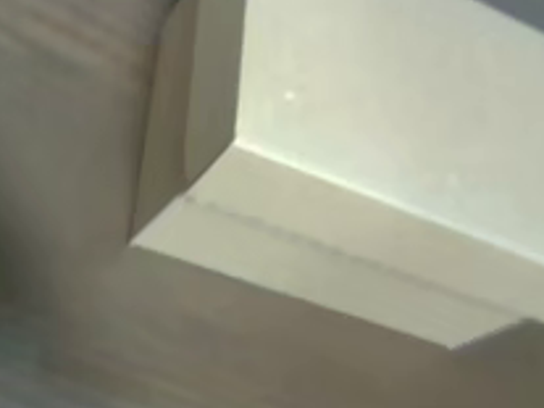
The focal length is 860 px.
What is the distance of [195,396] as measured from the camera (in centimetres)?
37.9

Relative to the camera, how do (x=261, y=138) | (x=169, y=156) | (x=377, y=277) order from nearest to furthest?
(x=261, y=138) → (x=169, y=156) → (x=377, y=277)

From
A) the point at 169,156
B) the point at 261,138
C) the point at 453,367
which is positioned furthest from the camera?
the point at 453,367

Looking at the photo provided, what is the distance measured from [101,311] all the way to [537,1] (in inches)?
16.67

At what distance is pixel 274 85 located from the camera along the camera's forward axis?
0.335 meters

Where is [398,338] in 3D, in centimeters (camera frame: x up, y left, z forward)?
(-6.9, -6.2, 45.5)

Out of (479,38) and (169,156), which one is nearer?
(169,156)

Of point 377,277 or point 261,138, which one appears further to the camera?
point 377,277

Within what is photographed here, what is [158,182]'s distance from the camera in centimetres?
38.3

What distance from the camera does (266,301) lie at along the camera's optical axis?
422 mm

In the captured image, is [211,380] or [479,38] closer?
[211,380]

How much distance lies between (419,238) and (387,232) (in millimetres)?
13

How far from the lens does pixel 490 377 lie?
1.573 feet

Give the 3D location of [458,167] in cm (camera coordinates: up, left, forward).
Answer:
(1.4, -7.3, 37.2)

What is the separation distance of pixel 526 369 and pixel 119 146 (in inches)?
10.08

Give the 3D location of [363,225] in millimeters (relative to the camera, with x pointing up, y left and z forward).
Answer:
(-9, -35, 361)

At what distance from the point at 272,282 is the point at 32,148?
0.432ft

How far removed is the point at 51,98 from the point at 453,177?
0.184 meters

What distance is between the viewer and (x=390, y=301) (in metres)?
0.431

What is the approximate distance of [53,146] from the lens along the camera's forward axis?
0.393m

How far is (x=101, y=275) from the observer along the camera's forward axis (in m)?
0.378

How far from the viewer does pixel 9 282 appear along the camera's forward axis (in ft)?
1.155

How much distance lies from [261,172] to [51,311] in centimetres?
11.1
